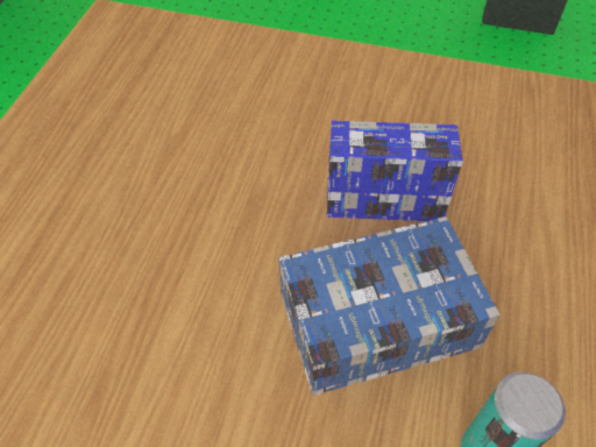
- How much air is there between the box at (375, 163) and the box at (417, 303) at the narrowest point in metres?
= 0.048
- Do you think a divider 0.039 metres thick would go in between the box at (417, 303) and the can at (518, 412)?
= Yes
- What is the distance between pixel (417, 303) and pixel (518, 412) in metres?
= 0.149
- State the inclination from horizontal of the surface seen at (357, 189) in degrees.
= 90
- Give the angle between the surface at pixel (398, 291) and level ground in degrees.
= 0
